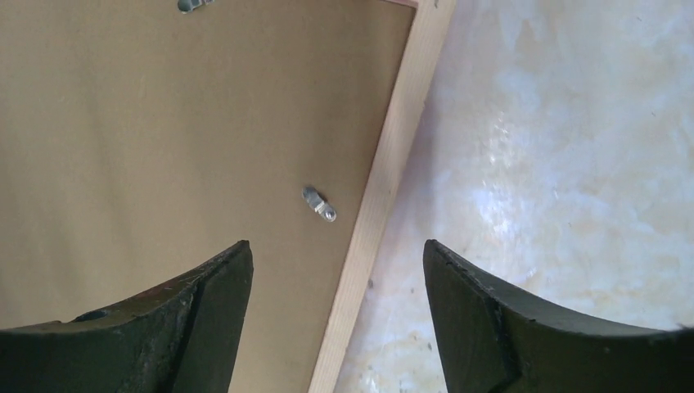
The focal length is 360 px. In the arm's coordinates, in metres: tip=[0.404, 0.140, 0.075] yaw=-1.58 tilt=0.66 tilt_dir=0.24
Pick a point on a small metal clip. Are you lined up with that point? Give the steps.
Small metal clip: at (314, 200)
Going straight down, the gripper lands at: (357, 212)
Offset right in the image: about -0.025 m
Offset up in the image: about 0.007 m
Image right, in the arm's axes = (cos(yaw), sin(yaw)) = (cos(-1.58), sin(-1.58)) = (-0.009, -1.000)
Image up, in the arm's axes = (-sin(yaw), cos(yaw)) = (1.000, -0.009)
Move = offset right * image right + offset up * image up = -0.025 * (-0.009, -1.000) + 0.007 * (1.000, -0.009) = (0.007, 0.025) m
New position = tip + move = (0.404, 0.140) + (0.007, 0.025) = (0.411, 0.165) m
Distance to move = sqrt(0.007^2 + 0.025^2) = 0.026 m
Lined up (within 0.02 m)? 0.026 >= 0.02, so no
